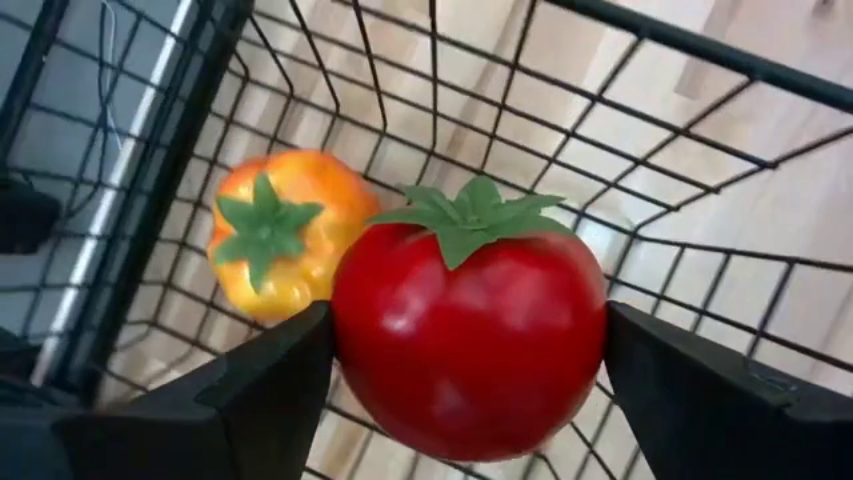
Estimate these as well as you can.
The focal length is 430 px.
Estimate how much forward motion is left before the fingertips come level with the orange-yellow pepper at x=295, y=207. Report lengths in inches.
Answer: ~2.8 inches.
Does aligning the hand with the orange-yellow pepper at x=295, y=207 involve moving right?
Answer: No.
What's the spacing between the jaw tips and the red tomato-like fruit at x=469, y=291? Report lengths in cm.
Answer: ~2.4 centimeters.
